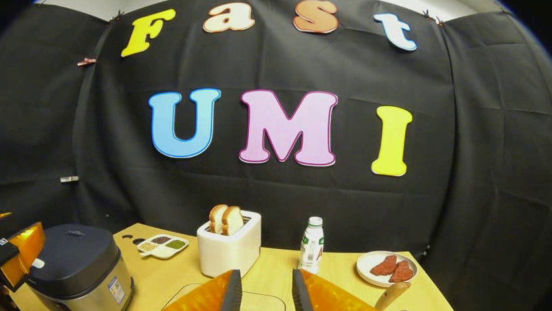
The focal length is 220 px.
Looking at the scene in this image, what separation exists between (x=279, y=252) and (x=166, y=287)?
1.334ft

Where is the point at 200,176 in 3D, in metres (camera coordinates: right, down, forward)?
(-0.295, 0.090, 0.805)

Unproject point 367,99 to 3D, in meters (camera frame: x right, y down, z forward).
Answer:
(0.365, -0.257, 0.777)

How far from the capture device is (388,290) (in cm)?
19.9

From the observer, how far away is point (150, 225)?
77.4 cm

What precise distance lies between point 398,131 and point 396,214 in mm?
385

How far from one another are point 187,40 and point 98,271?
1.02m

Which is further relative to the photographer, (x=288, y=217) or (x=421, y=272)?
(x=288, y=217)

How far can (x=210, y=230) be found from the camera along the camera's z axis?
518 millimetres

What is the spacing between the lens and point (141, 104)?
0.80m

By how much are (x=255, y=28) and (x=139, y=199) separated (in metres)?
0.98

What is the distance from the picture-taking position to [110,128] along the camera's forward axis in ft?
2.34

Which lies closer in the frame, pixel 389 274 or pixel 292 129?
pixel 389 274

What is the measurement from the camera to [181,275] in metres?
0.46

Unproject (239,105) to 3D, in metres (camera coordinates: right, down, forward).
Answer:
(-0.139, -0.221, 0.798)

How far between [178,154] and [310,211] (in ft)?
1.90

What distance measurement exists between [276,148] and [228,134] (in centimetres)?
19.4

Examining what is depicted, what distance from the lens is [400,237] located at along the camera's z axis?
2.516 ft

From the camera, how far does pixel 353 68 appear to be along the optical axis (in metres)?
0.78

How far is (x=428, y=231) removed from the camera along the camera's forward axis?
0.76m

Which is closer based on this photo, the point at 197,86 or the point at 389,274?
the point at 389,274
